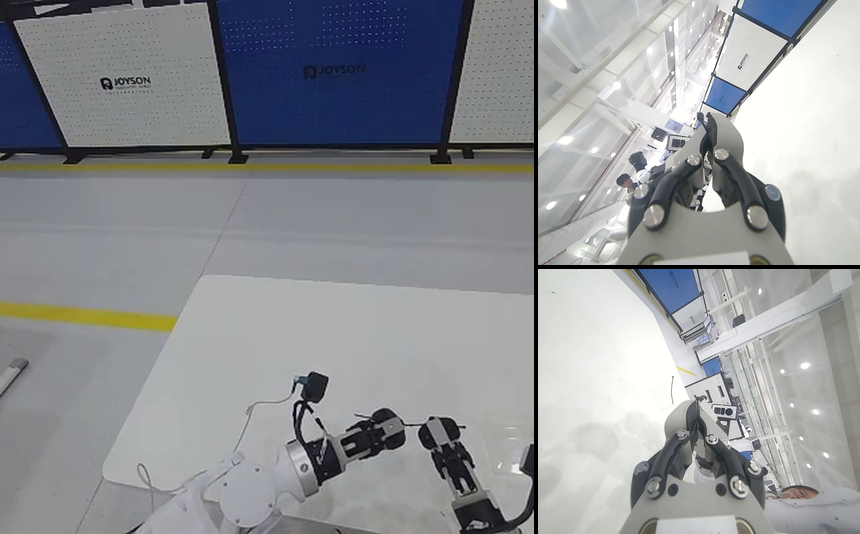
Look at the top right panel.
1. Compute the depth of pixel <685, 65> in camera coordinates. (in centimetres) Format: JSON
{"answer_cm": 897}
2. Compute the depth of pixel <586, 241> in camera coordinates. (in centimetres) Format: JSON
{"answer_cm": 782}
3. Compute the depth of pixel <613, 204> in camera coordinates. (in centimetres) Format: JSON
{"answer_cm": 882}
